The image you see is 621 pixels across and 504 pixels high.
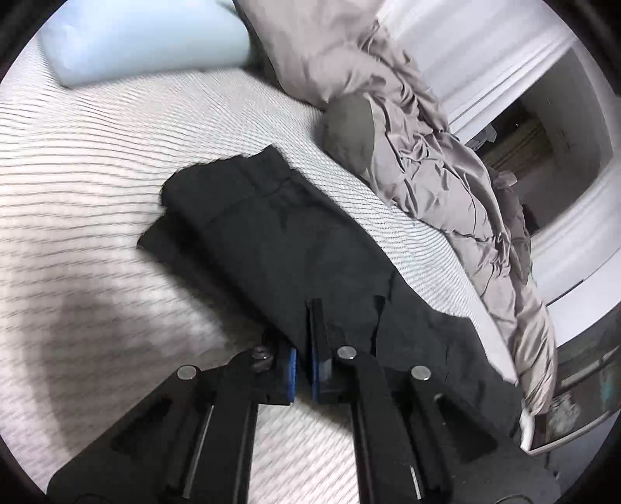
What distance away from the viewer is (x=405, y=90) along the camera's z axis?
1.603 ft

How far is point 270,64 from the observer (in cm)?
37.8

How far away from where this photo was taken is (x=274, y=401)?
6.7 cm

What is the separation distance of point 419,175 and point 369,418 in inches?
22.88

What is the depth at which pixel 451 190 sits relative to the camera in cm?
55.2

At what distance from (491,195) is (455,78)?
1126mm

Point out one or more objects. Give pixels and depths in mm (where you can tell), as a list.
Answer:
- white patterned mattress (78, 175)
- light blue pillow (148, 39)
- crumpled grey duvet (427, 155): 556 mm

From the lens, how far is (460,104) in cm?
119.0

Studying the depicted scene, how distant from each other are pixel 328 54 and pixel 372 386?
55.4 centimetres

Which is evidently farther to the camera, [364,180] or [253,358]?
[364,180]

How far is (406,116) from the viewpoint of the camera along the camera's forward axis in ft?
1.666

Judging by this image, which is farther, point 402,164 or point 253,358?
point 402,164

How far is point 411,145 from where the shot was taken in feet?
1.699

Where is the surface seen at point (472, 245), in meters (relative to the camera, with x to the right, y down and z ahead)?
(0.519, -0.005, 0.611)

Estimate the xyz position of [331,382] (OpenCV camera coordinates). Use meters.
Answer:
(0.009, 0.045, 0.071)

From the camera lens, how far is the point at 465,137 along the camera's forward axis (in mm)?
1455

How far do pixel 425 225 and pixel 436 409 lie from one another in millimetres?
587

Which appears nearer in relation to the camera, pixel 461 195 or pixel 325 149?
pixel 325 149
